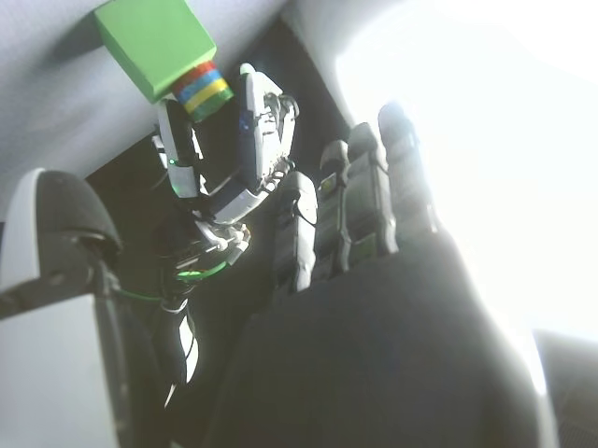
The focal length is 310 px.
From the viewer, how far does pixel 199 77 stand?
0.270 meters

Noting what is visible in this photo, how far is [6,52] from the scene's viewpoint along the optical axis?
205 mm

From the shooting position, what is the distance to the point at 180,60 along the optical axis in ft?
0.828

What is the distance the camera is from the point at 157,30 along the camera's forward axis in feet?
0.808

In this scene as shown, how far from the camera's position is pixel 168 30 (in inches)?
9.80

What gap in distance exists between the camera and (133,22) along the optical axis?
240 millimetres
